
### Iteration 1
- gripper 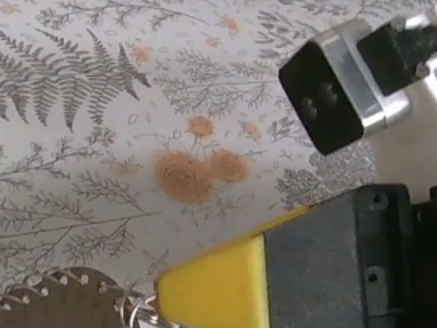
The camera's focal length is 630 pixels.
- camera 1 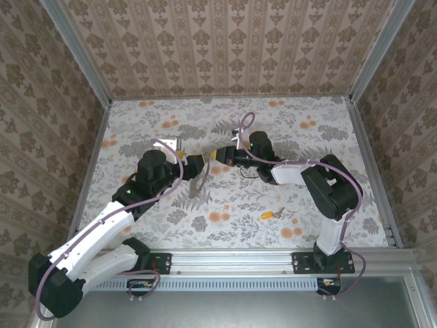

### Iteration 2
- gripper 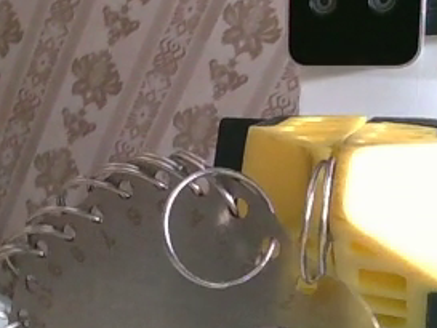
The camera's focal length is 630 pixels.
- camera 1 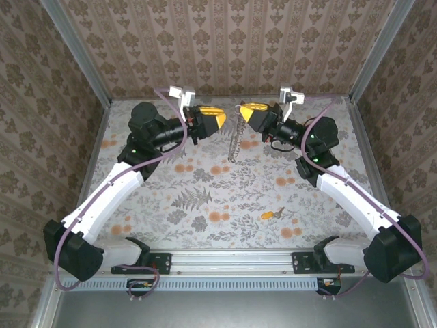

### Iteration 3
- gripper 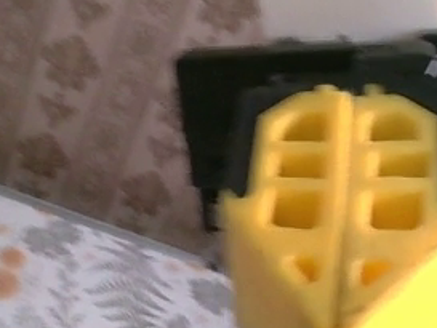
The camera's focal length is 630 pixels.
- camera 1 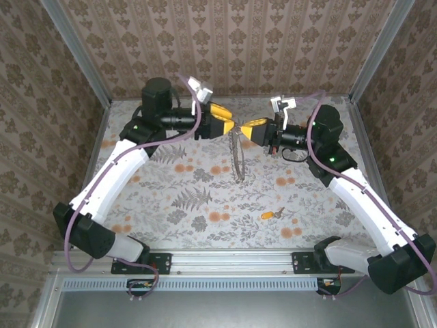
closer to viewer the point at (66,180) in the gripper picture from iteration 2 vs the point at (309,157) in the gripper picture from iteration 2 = The point at (309,157) in the gripper picture from iteration 2
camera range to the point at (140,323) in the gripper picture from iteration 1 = 35.5 centimeters
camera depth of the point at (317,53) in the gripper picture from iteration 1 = 23.1 centimeters
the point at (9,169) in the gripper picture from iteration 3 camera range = 79.6 centimeters
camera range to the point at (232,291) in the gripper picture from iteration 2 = 12.5 centimeters
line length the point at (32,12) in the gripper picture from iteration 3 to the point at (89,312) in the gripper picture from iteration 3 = 33.8 centimeters
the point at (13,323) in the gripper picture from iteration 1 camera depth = 32.2 centimeters
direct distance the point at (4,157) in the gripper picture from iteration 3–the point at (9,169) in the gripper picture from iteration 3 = 1.7 centimeters
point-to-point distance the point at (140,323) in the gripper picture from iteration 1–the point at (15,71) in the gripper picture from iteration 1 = 20.2 centimeters
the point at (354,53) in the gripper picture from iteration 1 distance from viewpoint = 22.7 centimeters
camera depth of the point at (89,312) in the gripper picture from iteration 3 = 63.4 centimeters
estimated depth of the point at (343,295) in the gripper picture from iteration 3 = 11.2 centimeters
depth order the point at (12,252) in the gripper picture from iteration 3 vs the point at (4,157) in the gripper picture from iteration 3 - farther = The point at (4,157) in the gripper picture from iteration 3
